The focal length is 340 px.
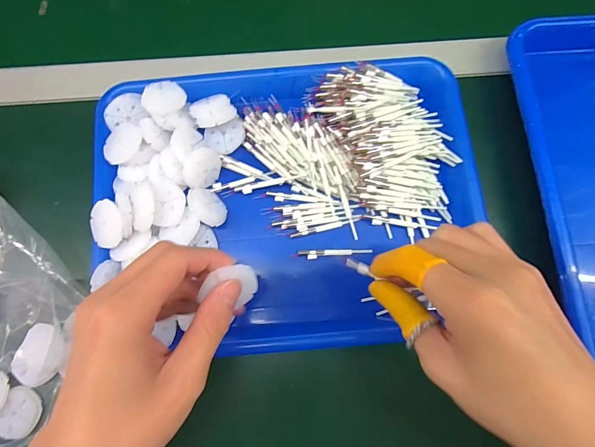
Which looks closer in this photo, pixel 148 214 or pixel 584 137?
pixel 148 214

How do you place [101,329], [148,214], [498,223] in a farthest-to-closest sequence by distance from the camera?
[498,223] → [148,214] → [101,329]

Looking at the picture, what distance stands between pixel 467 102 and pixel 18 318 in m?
0.480

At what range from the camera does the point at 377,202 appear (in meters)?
0.311

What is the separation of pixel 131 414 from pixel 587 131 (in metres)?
0.450

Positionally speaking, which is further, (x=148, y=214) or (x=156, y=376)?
(x=148, y=214)

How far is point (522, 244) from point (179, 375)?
1.026 ft

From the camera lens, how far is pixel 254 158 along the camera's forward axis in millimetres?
321

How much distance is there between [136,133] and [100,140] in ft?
0.112

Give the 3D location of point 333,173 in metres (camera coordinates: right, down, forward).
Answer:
(0.031, -0.045, 0.311)

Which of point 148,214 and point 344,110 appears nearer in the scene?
point 148,214

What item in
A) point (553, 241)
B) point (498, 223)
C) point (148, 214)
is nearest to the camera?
point (148, 214)

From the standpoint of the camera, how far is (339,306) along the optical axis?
29.0cm

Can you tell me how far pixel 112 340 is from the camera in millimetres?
160

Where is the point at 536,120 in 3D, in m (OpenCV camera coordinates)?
(0.208, -0.091, 0.321)

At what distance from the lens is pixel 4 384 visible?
26.3 centimetres

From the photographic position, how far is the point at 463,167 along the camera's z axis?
1.033ft

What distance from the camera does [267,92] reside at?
327mm

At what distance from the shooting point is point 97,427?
0.520 feet

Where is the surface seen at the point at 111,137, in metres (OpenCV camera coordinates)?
(-0.168, -0.078, 0.296)

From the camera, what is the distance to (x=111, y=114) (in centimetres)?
29.7

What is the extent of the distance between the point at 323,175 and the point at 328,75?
9.4cm
